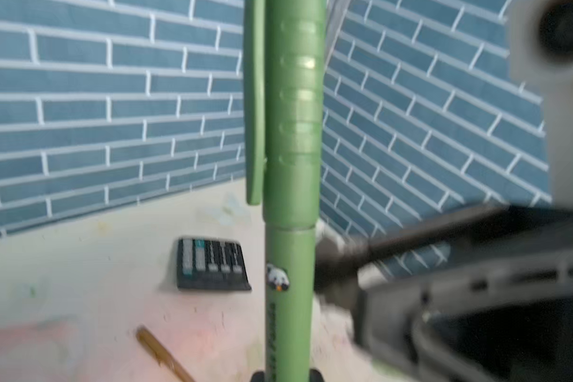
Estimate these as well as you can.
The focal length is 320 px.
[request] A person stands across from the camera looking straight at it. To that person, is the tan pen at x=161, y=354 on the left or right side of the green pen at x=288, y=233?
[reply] right
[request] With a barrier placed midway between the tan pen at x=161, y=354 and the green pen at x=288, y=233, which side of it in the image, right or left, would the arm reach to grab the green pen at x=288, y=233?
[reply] right
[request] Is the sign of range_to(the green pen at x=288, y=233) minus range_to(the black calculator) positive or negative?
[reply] negative
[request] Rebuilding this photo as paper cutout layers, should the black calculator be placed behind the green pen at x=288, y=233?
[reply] yes
